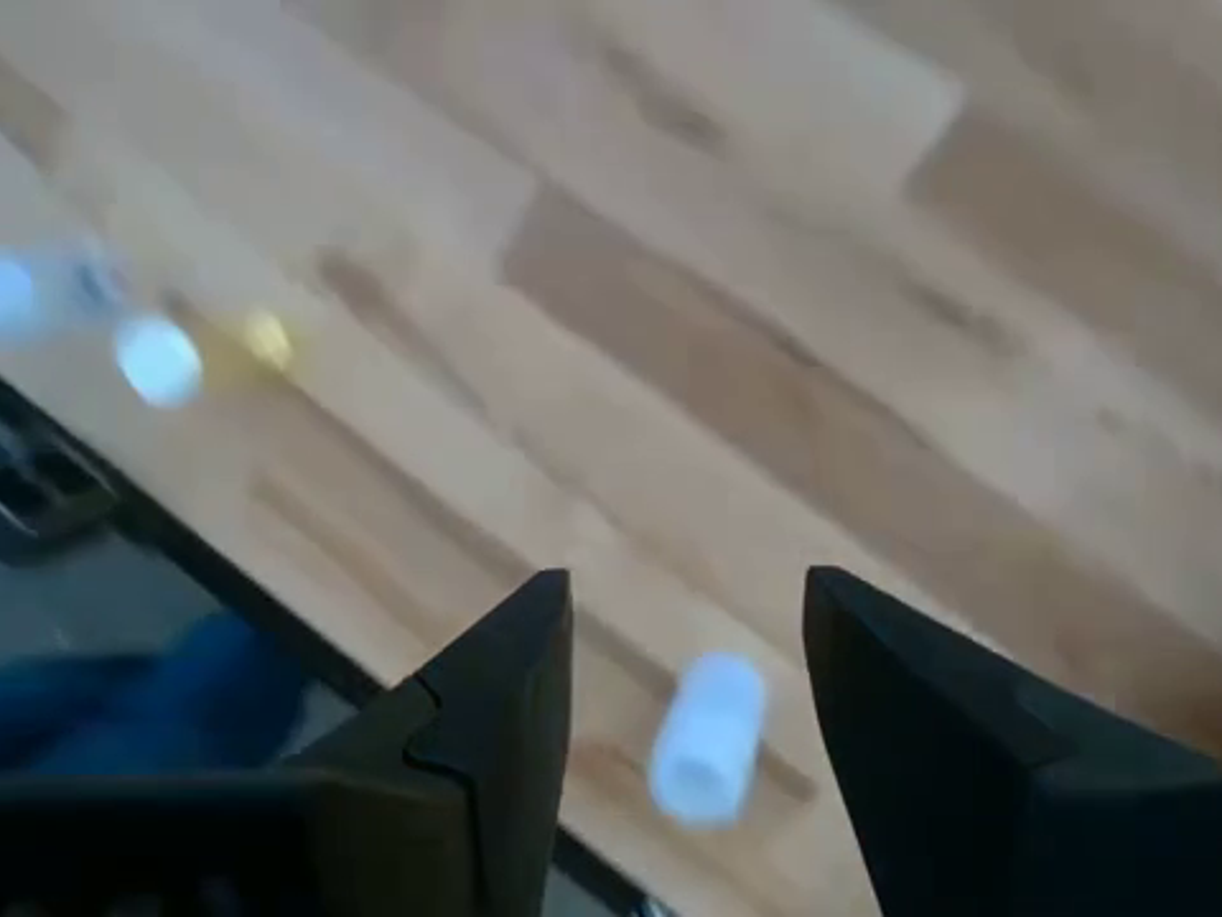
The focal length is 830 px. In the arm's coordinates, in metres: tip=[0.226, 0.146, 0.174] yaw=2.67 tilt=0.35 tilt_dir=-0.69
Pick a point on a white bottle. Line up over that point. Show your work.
White bottle: pixel (701, 739)
Going straight down, the gripper lands at: (841, 370)
Error right in the picture ≈ -0.030 m
Error up in the picture ≈ -0.112 m
Picture right, in the arm's axes = (cos(yaw), sin(yaw)) = (cos(2.67), sin(2.67)) = (-0.891, 0.454)
Picture up, in the arm's axes = (-sin(yaw), cos(yaw)) = (-0.454, -0.891)
Move = error right · picture right + error up · picture up = -0.030 · (-0.891, 0.454) + (-0.112) · (-0.454, -0.891) = (0.078, 0.086) m
New position = tip + move = (0.226, 0.146) + (0.078, 0.086) = (0.304, 0.232) m
Distance to move = √(0.078² + 0.086²) = 0.116 m
Already lined up (within 0.02 m)? 0.116 ≥ 0.02, so no
